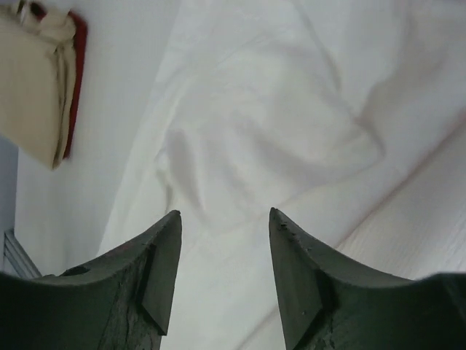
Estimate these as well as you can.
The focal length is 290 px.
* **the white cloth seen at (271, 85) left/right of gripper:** right
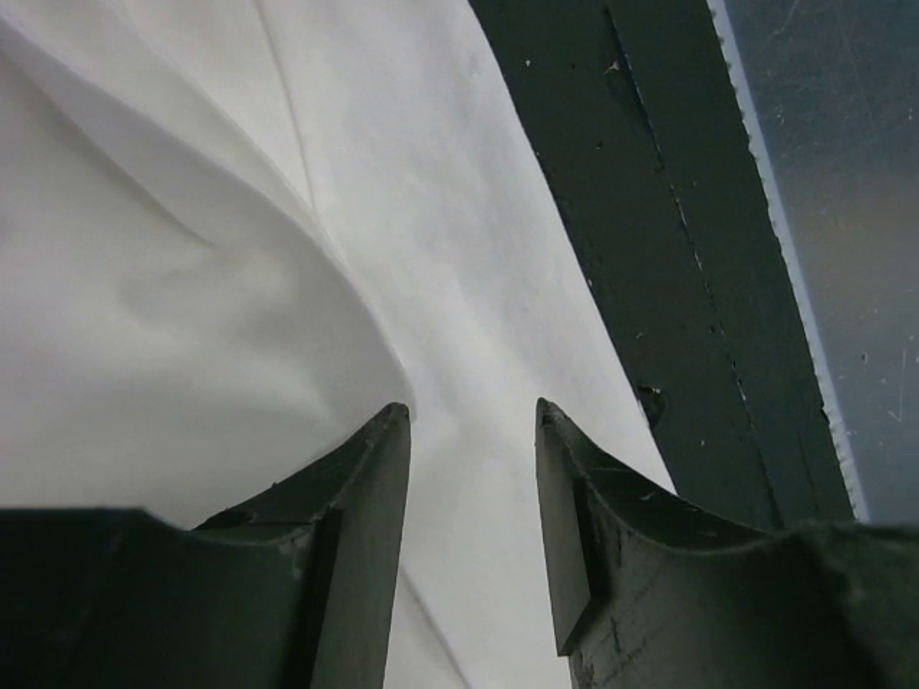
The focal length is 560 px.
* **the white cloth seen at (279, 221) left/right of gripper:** left
